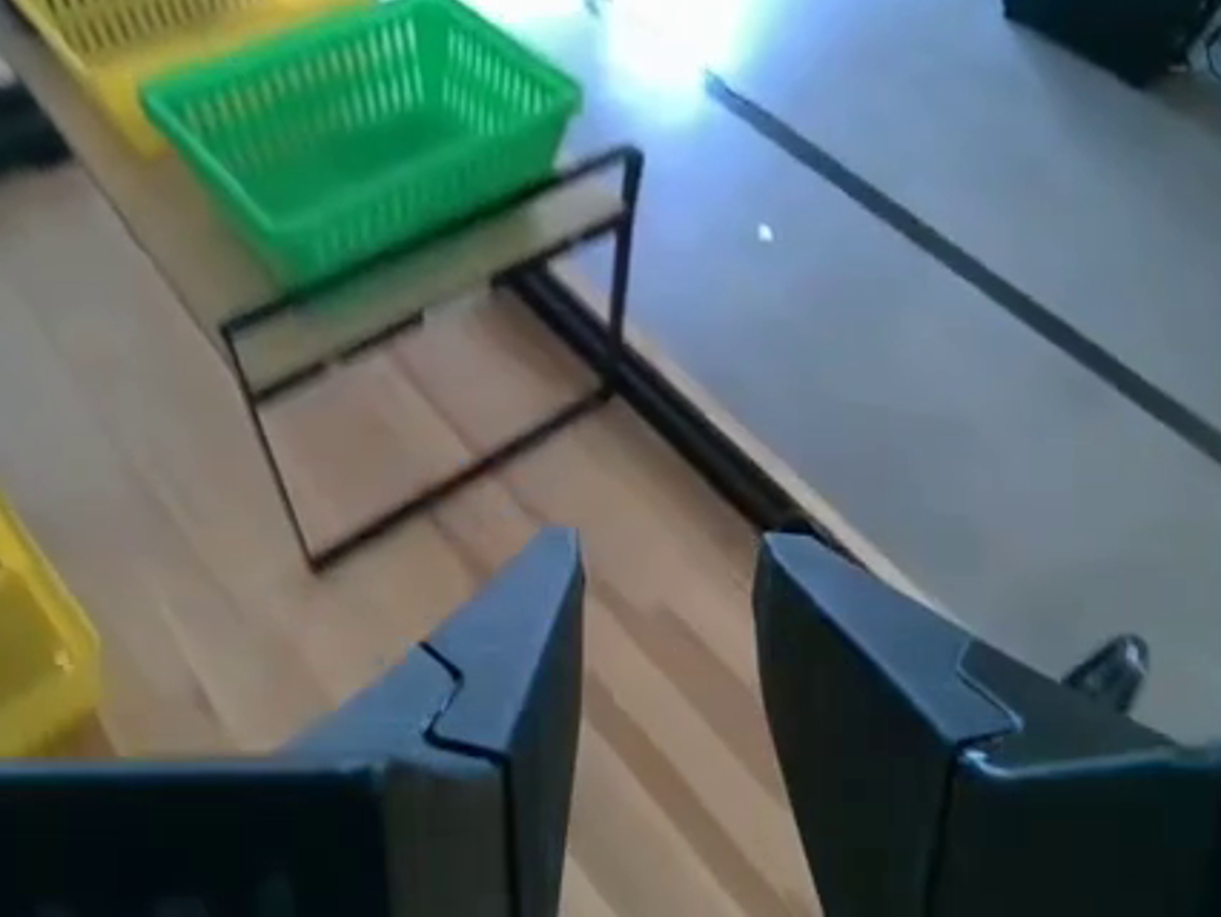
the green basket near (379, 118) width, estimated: 149 mm
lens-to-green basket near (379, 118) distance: 464 mm
